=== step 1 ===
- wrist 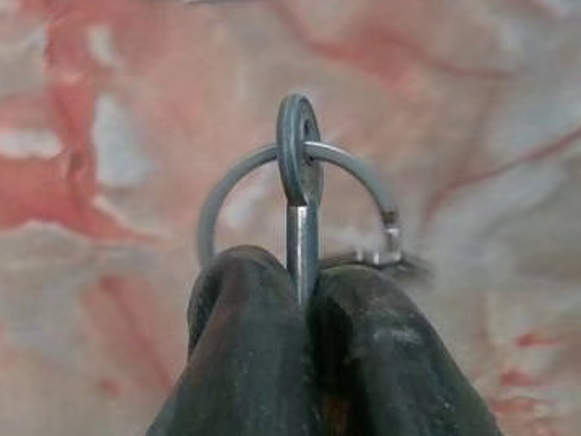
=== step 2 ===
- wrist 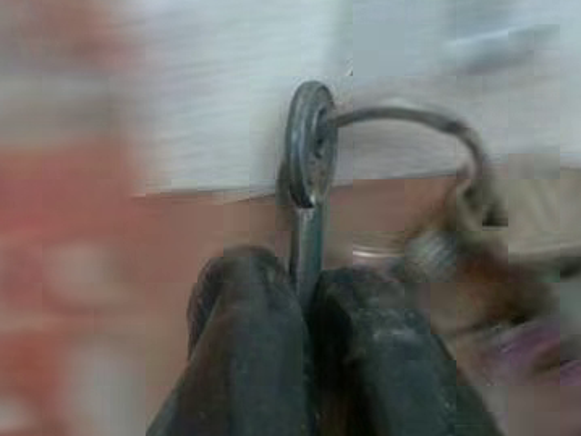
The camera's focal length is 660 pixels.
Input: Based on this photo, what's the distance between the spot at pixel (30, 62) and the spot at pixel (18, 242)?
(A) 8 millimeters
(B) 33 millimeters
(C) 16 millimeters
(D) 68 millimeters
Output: B
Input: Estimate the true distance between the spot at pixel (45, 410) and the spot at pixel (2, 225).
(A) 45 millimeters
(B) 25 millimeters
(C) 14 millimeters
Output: A
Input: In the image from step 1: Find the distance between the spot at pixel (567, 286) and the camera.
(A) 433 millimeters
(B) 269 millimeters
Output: B
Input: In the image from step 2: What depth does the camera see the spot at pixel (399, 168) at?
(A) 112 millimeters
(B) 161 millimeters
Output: A
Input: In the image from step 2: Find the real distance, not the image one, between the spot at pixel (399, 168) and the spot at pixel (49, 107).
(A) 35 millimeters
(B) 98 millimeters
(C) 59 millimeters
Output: C
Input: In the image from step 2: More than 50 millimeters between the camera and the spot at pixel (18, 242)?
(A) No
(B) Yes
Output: B
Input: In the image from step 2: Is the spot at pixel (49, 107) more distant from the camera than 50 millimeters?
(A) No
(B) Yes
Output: B
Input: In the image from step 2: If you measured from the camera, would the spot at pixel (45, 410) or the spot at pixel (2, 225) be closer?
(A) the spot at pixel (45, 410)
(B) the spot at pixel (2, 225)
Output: B
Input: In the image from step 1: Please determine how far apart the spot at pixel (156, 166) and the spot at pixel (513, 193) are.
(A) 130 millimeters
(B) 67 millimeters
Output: A
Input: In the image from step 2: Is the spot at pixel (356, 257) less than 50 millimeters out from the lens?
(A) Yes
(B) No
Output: B
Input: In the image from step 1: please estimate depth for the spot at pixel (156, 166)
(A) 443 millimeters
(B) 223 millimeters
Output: B
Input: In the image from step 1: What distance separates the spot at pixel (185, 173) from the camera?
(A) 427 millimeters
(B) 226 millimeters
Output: B
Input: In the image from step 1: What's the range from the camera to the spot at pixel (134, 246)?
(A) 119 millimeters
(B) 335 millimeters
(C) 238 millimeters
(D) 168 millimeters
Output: C
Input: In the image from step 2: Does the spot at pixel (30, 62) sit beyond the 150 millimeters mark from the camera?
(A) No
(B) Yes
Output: A
